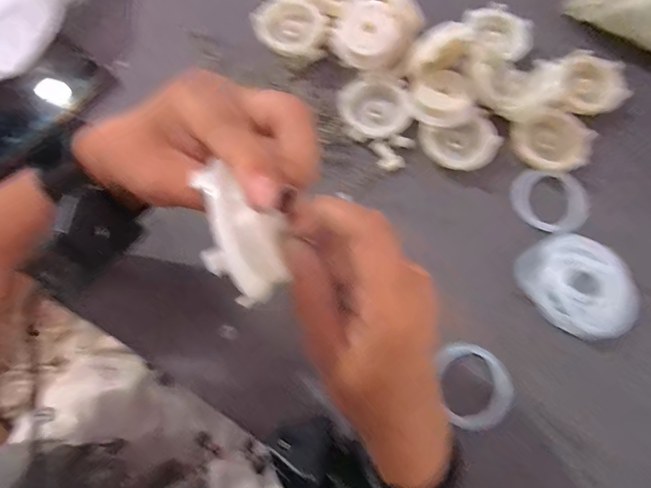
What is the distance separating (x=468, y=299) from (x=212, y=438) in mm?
307

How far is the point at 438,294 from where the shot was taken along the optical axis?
34.0 cm

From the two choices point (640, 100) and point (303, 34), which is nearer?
point (303, 34)

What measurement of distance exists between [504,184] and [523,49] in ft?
0.438

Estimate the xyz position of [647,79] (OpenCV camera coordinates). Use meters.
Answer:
(0.321, -0.164, 0.376)

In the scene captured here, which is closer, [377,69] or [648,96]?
[377,69]

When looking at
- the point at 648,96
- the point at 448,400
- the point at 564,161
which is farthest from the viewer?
the point at 648,96

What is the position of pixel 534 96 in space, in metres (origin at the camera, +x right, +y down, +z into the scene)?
(0.176, -0.124, 0.320)

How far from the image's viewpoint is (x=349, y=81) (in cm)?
34.2

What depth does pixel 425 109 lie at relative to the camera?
332 millimetres

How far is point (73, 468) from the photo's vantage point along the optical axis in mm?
344

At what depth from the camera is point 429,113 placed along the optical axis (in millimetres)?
331

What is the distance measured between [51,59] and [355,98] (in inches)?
11.09

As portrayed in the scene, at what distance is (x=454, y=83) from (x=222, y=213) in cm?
27.7

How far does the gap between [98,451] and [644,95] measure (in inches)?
24.90

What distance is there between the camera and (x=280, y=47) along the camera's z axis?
341 mm

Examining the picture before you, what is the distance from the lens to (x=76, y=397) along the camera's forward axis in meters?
0.407

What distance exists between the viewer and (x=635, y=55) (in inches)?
14.76

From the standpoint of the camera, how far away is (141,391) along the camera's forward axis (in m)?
0.405

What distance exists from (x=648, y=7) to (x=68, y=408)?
662mm

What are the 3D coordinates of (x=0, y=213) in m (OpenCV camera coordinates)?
(-0.213, -0.020, 0.261)

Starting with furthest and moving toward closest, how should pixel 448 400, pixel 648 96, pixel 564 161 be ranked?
pixel 648 96, pixel 564 161, pixel 448 400

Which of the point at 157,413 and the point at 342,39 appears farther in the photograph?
the point at 157,413
